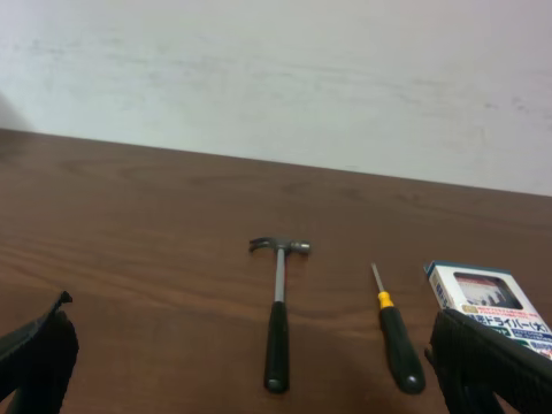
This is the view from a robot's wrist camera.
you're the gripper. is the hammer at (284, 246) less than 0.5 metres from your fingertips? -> Yes.
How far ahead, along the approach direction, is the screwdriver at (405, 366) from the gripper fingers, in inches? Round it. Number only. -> 5
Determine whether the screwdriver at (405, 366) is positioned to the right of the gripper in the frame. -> Yes.
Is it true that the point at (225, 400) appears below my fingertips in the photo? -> Yes.
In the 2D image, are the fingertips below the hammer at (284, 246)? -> Yes.
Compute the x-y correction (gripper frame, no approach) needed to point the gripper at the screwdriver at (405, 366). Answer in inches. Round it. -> right by 5 and down by 6
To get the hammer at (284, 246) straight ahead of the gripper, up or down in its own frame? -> down
